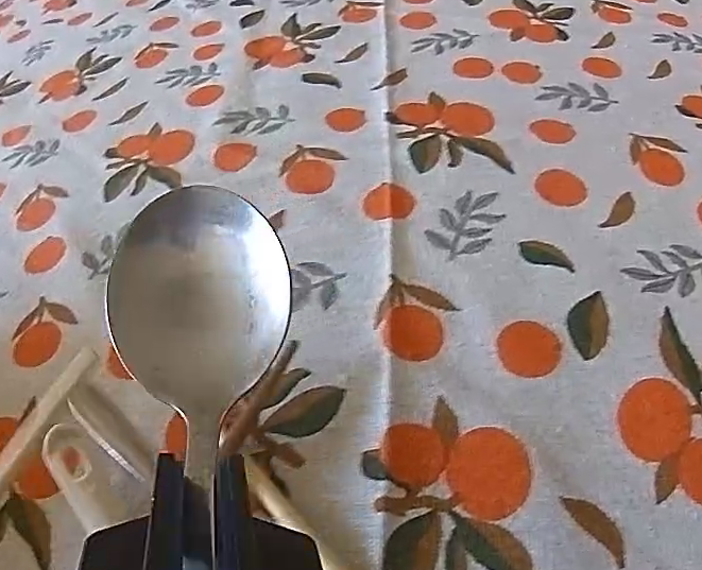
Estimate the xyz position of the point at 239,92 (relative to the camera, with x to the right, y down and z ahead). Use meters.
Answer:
(-0.054, -0.099, 0.322)

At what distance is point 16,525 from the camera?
0.173 meters

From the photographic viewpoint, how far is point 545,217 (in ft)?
0.775

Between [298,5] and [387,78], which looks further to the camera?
[298,5]

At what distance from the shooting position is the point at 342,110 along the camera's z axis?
29.8 centimetres

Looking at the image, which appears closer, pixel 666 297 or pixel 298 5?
pixel 666 297

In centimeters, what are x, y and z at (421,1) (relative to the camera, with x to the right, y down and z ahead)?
(4.9, -16.9, 36.9)

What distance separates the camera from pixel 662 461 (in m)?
0.169

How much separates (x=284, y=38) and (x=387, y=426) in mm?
253

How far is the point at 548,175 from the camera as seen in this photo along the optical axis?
0.826ft

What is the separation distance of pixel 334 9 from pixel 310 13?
0.048 ft

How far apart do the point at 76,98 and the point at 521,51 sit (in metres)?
0.253

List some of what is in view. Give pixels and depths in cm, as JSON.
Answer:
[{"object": "tablecloth", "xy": [575, 132], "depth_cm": 26.9}, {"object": "metal spoon", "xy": [200, 323], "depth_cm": 13.8}]

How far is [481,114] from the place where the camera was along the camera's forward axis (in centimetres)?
28.4

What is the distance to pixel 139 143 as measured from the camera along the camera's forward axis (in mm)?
305

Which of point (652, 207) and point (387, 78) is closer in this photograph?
point (652, 207)

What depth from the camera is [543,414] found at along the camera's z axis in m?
0.184

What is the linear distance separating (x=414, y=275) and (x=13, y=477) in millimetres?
151
